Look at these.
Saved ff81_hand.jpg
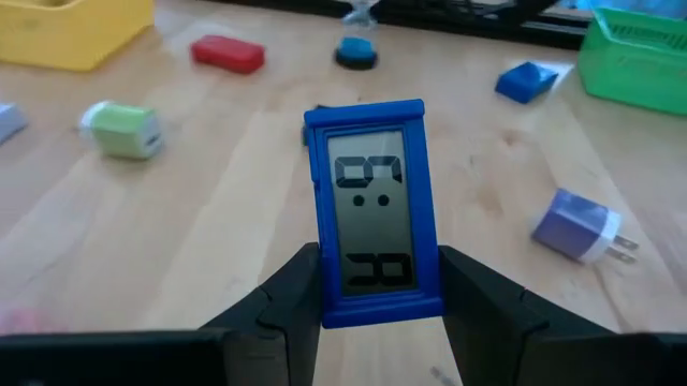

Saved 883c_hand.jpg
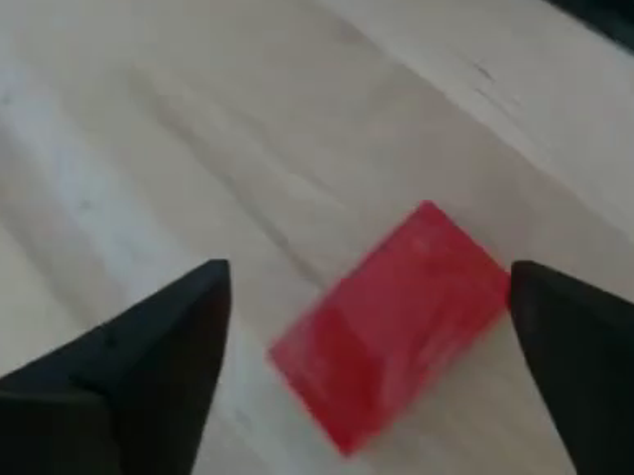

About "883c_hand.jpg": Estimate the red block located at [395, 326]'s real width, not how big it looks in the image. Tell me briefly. Roughly 0.034 meters.
